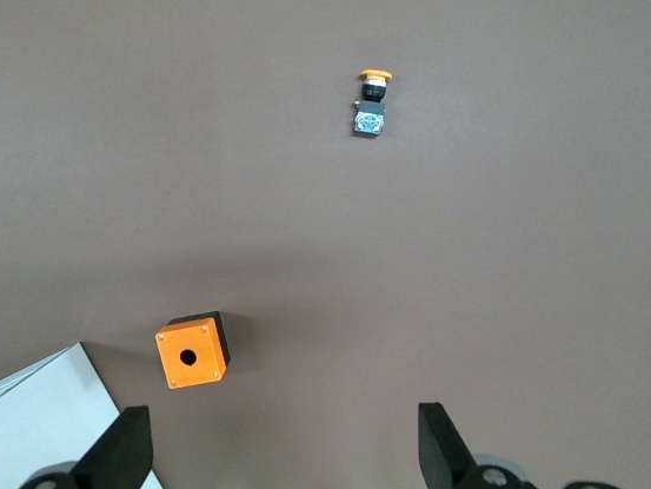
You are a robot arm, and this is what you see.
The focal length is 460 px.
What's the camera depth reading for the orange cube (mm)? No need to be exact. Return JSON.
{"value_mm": 596}
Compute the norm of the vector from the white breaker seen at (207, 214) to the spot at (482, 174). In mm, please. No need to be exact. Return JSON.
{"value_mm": null}
